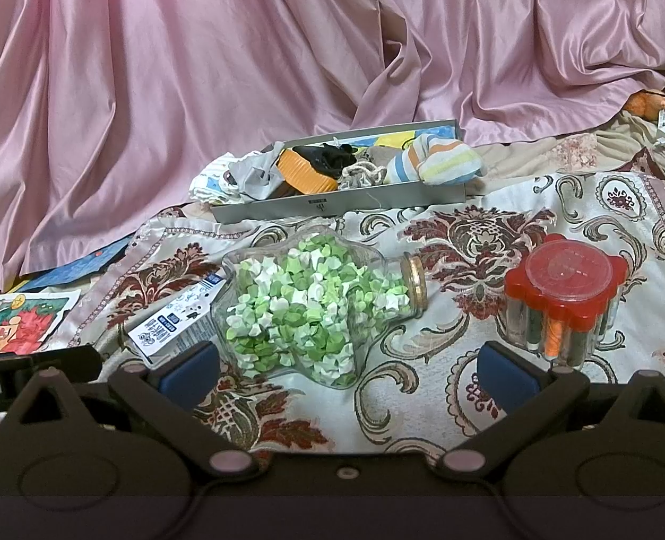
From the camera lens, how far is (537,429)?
62mm

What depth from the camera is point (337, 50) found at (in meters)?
0.639

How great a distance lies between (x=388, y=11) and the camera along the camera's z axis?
0.610 metres

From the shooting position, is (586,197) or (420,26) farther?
(420,26)

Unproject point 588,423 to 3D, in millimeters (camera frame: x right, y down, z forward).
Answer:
(57, 35, 72)

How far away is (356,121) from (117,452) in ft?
2.382

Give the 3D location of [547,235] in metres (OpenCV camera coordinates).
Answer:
(0.222, -0.036, 0.372)

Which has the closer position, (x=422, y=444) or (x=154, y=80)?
(x=422, y=444)

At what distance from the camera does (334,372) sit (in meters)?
0.277

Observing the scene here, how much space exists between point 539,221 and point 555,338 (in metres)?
0.209

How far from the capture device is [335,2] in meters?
0.584

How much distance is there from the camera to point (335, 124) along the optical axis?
29.95 inches

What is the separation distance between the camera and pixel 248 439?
0.258 metres

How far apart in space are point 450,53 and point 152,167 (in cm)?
59.6

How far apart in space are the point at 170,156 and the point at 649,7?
3.174ft

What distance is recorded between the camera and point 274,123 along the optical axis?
738 mm

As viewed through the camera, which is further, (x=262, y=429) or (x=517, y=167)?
(x=517, y=167)

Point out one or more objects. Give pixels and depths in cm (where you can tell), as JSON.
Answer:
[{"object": "grey tray", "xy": [331, 205], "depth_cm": 49.1}, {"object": "red-lidded container", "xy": [559, 293]}, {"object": "blue-and-white milk carton", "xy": [177, 327]}, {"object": "striped sock", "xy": [446, 162], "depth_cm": 43.8}]
